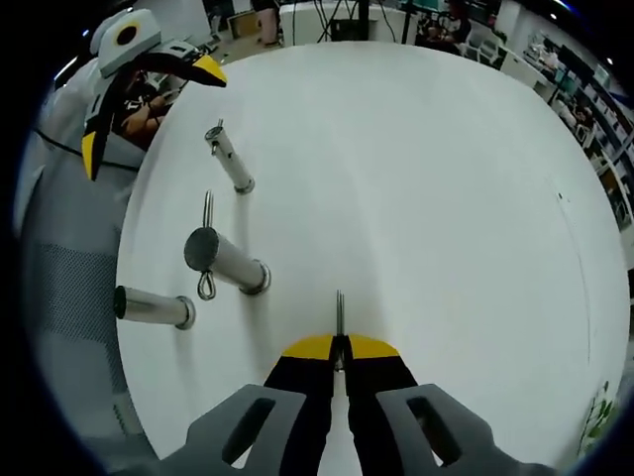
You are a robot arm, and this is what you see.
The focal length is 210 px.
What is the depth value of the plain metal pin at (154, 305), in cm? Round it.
around 9 centimetres
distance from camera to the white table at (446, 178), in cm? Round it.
around 16 centimetres
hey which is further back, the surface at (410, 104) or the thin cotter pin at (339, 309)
the surface at (410, 104)
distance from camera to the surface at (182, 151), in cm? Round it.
around 19 centimetres
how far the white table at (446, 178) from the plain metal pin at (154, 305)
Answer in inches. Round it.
around 9 inches
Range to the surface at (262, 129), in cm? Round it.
around 19 centimetres
